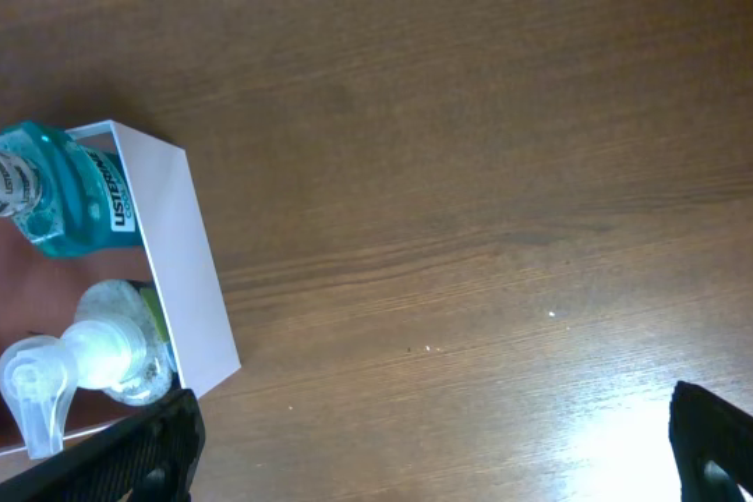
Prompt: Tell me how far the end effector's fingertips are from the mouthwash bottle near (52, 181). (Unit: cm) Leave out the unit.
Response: 25.8

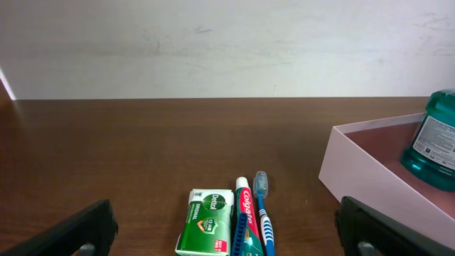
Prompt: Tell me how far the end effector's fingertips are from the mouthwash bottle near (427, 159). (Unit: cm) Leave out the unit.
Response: 37.4

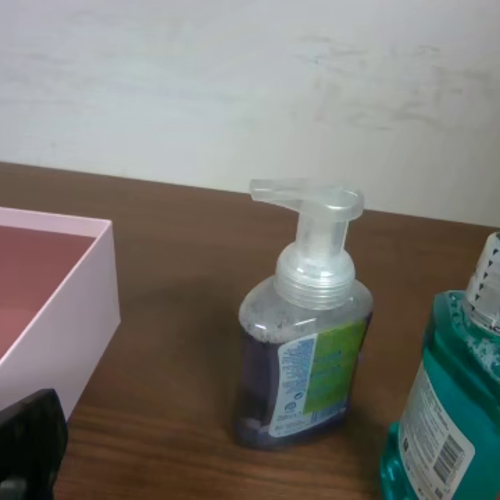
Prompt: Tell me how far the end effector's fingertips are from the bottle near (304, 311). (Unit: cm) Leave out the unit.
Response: 13.8

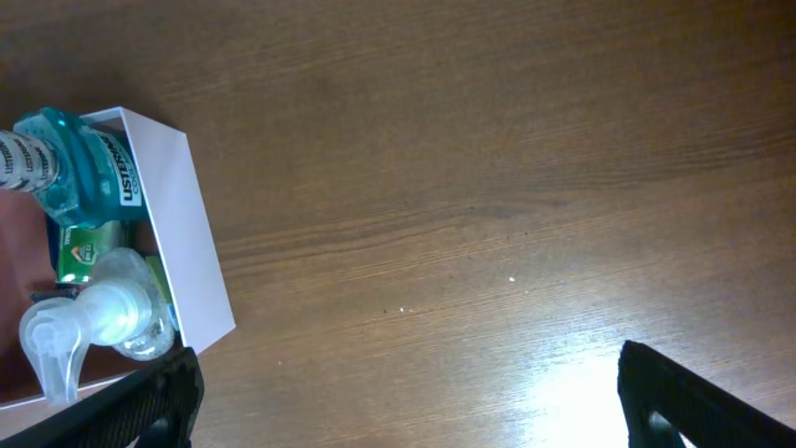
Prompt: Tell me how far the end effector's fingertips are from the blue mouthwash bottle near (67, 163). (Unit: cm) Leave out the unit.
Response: 26.0

